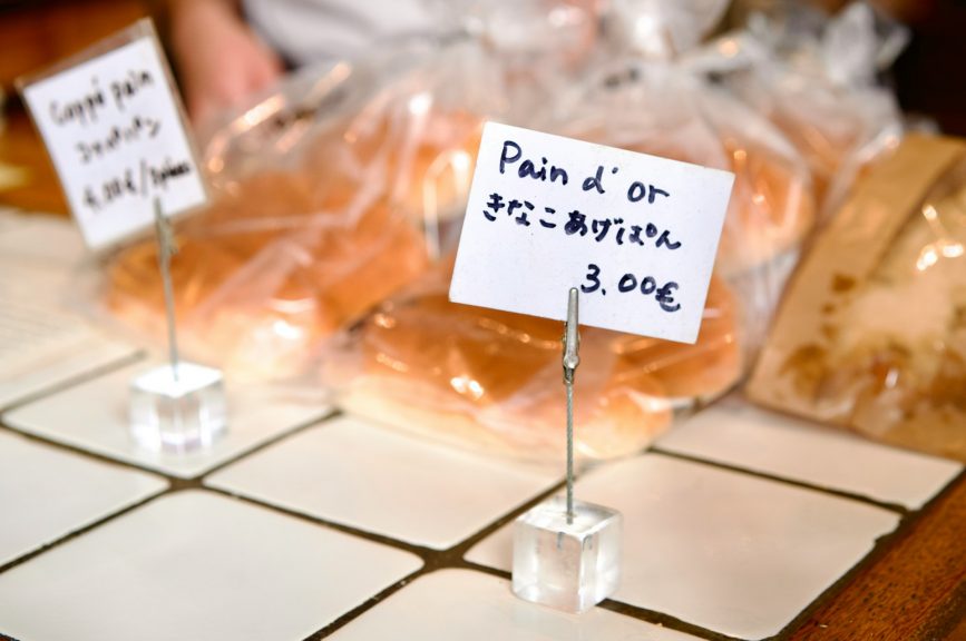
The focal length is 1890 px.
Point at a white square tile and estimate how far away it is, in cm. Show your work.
Position in the image: (387, 483)
Edge pixels: (206, 480), (557, 480)
Size in the image = 557 - 206 = 351 px
True size ≈ 12.6 cm
Depth = focal length × true size / size in the image = 1890 × 12.6 / 351 = 67.8 cm
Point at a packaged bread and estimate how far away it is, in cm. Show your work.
Position in the image: (523, 374)
Edge pixels: (322, 367), (737, 381)
Size in the image = √((737 - 322)² + (381 - 367)²) = 415 px
True size ≈ 15.7 cm
Depth = focal length × true size / size in the image = 1890 × 15.7 / 415 = 71.5 cm
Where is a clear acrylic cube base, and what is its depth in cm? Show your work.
Position in the image: (567, 554)
Edge pixels: (514, 584), (622, 524)
Size in the image = √((622 - 514)² + (584 - 524)²) = 124 px
True size ≈ 3.9 cm
Depth = focal length × true size / size in the image = 1890 × 3.9 / 124 = 59.4 cm
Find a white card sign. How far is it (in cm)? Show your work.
Position in the image: (589, 234)
Edge pixels: (467, 211), (714, 254)
Size in the image = √((714 - 467)² + (254 - 211)²) = 251 px
True size ≈ 7.7 cm
Depth = focal length × true size / size in the image = 1890 × 7.7 / 251 = 58.0 cm
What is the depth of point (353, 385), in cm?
73.1
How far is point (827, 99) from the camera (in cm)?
88.2
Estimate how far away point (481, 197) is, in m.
0.576
